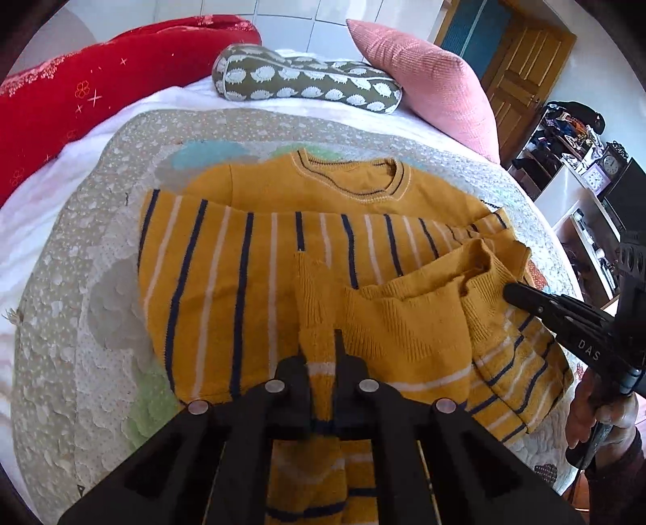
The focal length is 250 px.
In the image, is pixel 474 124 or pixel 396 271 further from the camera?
pixel 474 124

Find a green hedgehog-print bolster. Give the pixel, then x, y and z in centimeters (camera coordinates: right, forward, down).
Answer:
(307, 81), at (-2.6, 37.6, -36.7)

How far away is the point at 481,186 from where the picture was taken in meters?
0.375

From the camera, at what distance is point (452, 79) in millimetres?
283

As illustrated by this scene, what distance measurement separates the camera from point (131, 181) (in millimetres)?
212

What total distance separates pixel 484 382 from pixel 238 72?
54.8cm

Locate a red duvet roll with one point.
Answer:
[101, 77]

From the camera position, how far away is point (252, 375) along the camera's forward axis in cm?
12.7

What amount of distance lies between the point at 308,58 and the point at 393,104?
0.234 meters

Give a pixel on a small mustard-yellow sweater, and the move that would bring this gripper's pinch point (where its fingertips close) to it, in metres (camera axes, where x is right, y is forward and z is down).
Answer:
[307,242], offset (-0.010, 0.059, -0.057)

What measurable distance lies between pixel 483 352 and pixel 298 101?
498 mm

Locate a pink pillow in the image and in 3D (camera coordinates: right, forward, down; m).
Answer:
(424, 81), at (0.197, 0.337, -0.360)

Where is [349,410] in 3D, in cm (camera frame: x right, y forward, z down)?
(0.9, 7.1, 4.5)

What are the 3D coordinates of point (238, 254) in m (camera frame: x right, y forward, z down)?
(-0.057, 0.167, -0.012)

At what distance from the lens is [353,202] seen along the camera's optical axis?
0.244 metres

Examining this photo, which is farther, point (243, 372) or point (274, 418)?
point (243, 372)

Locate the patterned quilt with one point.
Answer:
(81,259)

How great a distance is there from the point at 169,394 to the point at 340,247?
0.167 meters

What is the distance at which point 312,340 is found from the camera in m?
0.104

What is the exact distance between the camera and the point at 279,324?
5.77 inches

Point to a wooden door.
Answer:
(521, 69)

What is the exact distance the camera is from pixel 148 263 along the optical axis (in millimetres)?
141

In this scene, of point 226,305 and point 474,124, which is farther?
point 474,124
